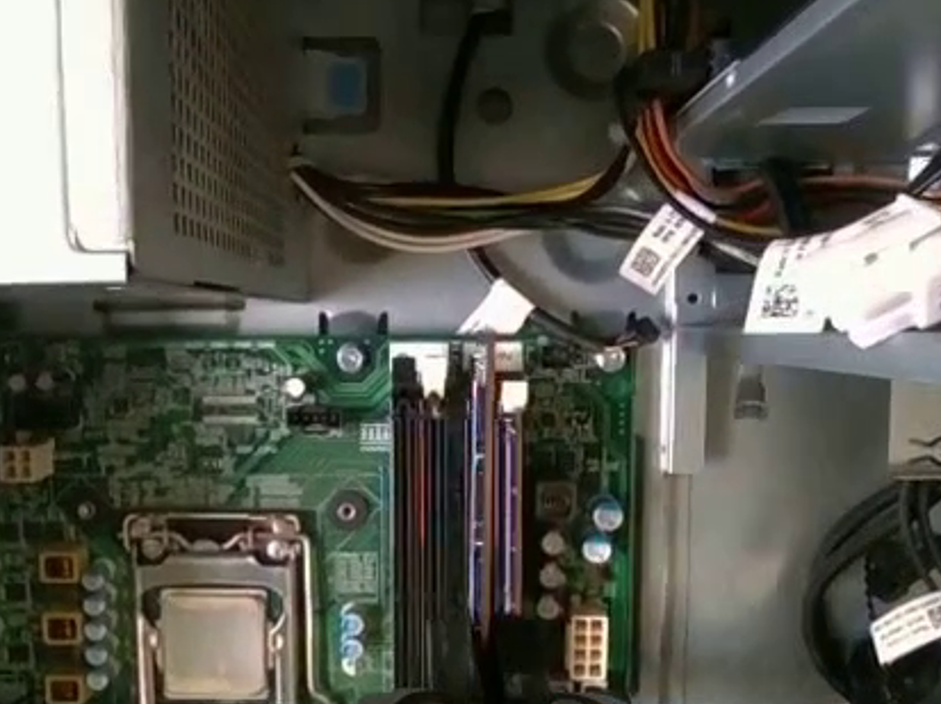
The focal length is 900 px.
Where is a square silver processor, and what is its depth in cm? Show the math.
Position in the image: (213, 629)
Endpoints: (215, 588), (215, 700)
Size in pixels = 700 - 588 = 112 px
Physical size ≈ 3.3 cm
Distance from the camera = focal length × physical size / size in pixels = 900 × 3.3 / 112 = 26.5 cm
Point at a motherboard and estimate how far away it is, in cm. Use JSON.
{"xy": [60, 554], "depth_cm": 25.2}
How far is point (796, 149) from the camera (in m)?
0.22
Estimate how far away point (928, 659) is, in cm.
24.8
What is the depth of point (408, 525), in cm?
25.1
